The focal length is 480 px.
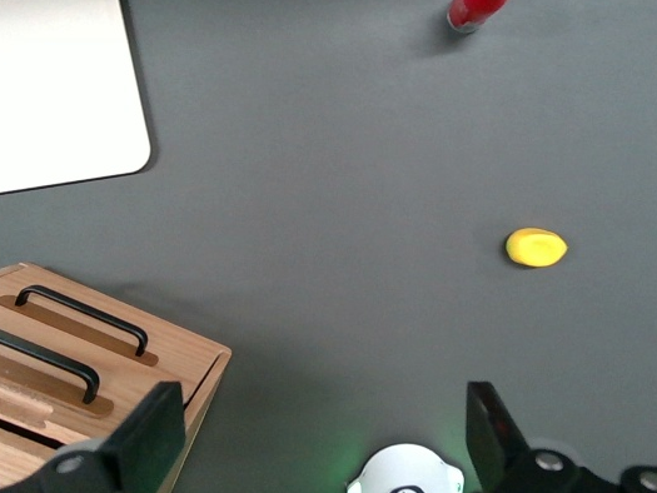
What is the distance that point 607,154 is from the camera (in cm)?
68.9

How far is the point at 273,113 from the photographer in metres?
0.691

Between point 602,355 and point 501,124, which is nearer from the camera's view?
point 501,124

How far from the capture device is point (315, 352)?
76.6cm

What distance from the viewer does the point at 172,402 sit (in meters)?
0.138

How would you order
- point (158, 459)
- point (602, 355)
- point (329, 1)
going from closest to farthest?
point (158, 459), point (329, 1), point (602, 355)

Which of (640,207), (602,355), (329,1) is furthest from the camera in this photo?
(602,355)

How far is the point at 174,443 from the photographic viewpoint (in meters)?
0.140

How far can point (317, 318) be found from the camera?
754mm

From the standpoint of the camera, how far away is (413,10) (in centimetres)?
65.6

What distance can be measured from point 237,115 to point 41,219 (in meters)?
0.332

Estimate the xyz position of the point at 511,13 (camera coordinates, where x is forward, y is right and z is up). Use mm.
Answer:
(652, 258, 330)

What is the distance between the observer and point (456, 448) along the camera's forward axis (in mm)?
796

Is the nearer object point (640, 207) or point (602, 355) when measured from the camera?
point (640, 207)

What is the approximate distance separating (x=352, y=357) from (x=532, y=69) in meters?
0.509

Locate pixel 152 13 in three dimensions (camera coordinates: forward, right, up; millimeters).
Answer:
(667, -247, 327)

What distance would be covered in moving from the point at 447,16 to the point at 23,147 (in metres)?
0.637

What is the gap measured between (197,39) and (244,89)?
9.5cm

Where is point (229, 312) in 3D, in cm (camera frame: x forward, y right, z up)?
(75.5, -15.1, -10.1)

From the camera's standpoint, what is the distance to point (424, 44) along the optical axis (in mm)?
665

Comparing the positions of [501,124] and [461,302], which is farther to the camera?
[461,302]

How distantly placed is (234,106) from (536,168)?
45.1 centimetres

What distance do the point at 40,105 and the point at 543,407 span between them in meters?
0.896
